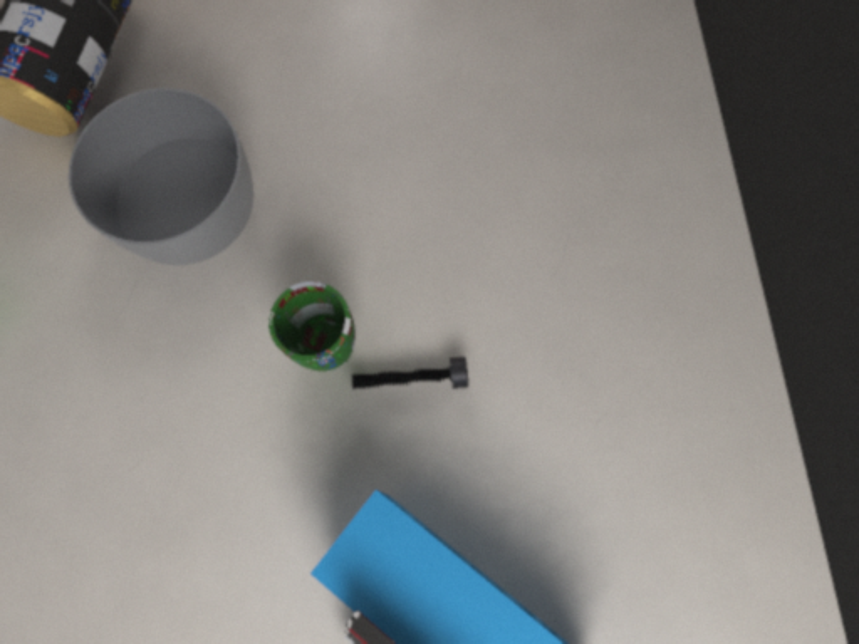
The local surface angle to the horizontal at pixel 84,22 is 60 degrees.
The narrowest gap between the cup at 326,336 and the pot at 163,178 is 6.6 cm.
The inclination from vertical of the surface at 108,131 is 4 degrees.
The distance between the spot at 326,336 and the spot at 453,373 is 8.5 cm.
